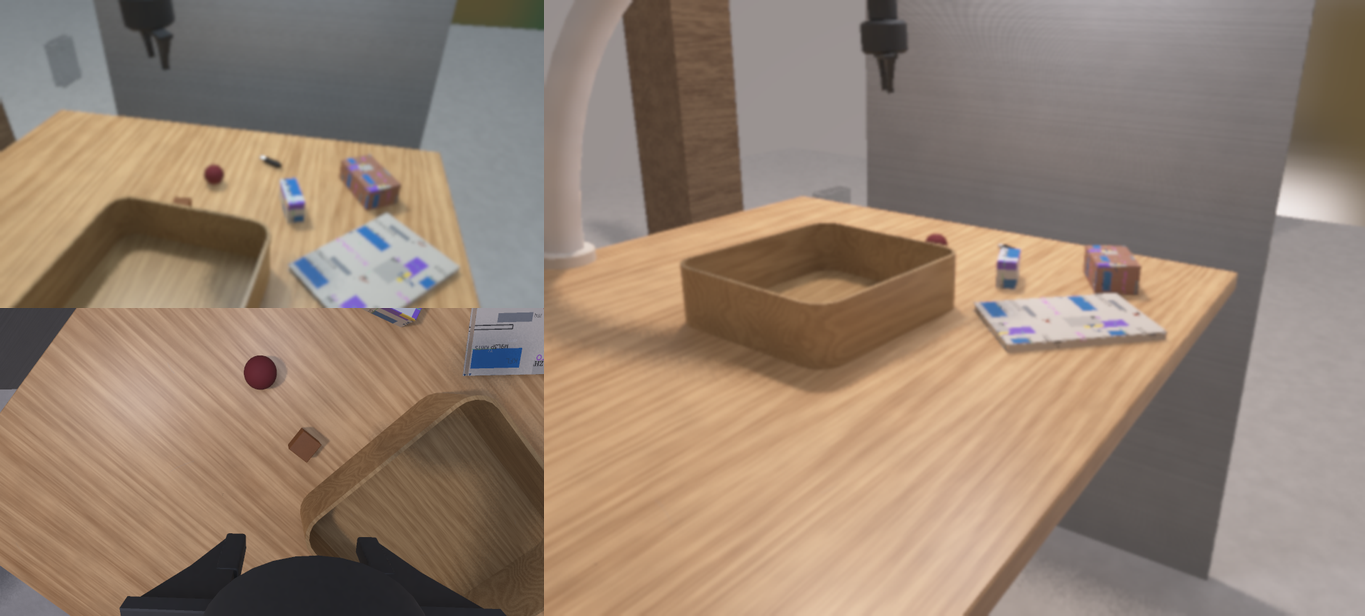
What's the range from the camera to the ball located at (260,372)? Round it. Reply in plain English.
Roughly 35cm from the viewpoint.

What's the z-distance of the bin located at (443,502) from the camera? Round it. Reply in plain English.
Looks like 42cm.

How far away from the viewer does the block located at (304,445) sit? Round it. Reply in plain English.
About 38cm.

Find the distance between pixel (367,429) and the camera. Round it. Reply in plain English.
About 40cm from the camera.

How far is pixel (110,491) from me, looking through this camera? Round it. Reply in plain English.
Its depth is about 43cm.

